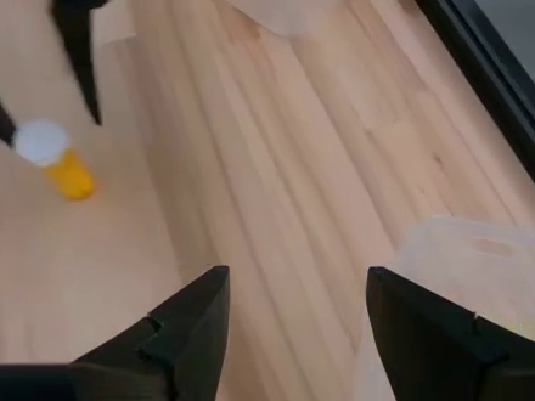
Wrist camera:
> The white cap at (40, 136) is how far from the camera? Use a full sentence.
The camera is separated from the white cap at (40, 136) by 22.1 cm.
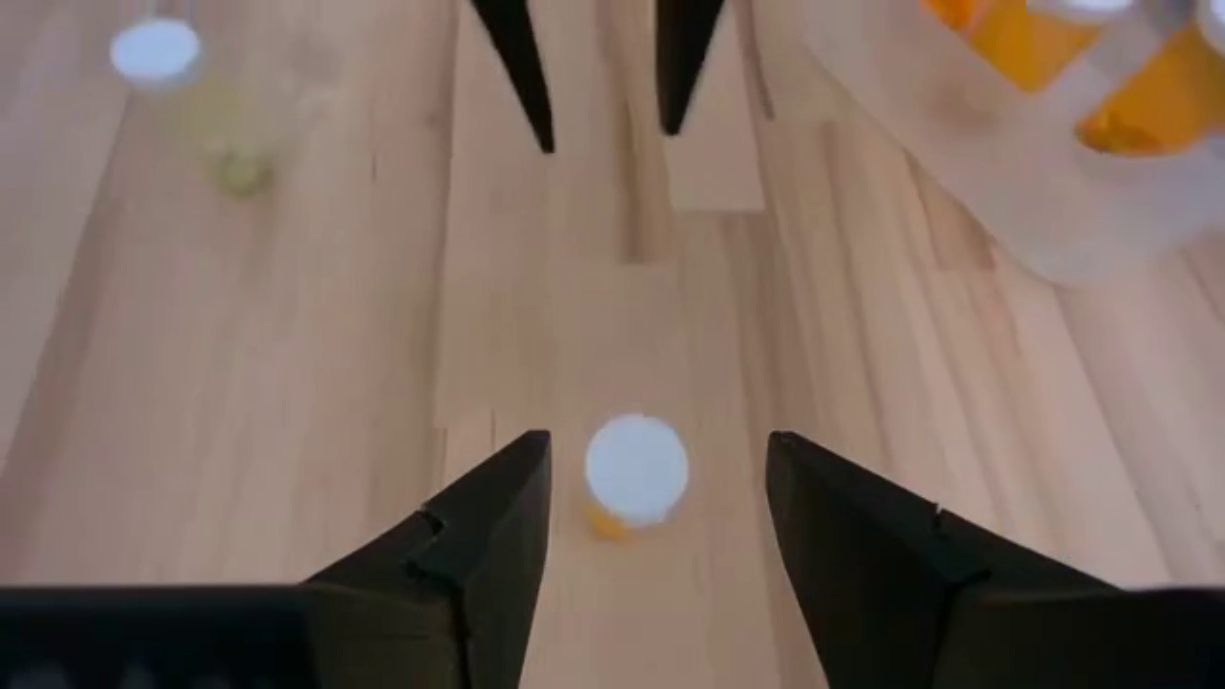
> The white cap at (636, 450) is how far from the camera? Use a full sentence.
The camera is separated from the white cap at (636, 450) by 15.9 cm.
